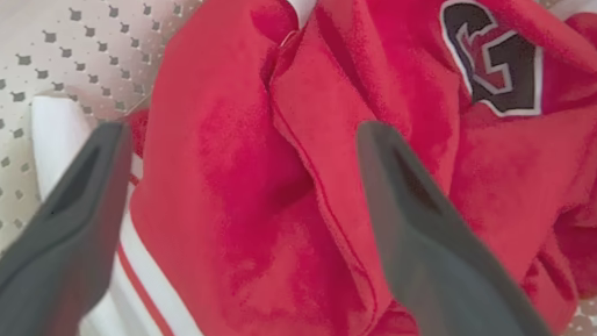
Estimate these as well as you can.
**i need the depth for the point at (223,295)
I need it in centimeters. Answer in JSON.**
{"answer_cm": 19.5}

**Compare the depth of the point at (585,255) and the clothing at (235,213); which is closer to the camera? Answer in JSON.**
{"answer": "clothing at (235,213)"}

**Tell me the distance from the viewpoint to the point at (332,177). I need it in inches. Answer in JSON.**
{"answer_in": 8.0}

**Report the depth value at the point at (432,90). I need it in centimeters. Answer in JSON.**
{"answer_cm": 22.5}

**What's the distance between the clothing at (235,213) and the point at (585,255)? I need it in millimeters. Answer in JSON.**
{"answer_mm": 144}

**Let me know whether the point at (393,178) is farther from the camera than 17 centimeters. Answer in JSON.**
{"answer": false}

